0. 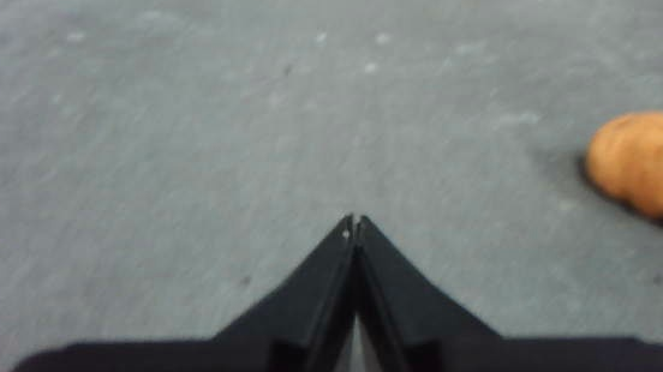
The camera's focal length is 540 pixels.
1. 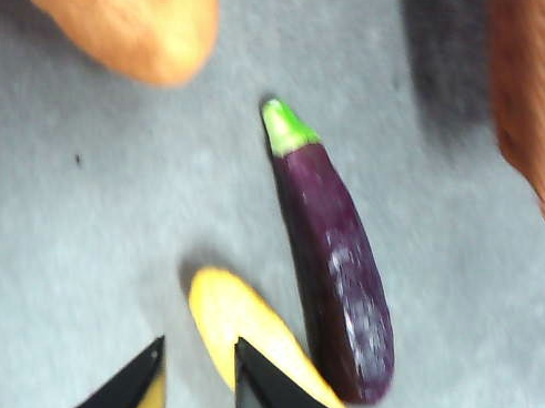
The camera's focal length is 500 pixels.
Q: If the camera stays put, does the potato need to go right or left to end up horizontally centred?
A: right
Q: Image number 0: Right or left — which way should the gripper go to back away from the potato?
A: left
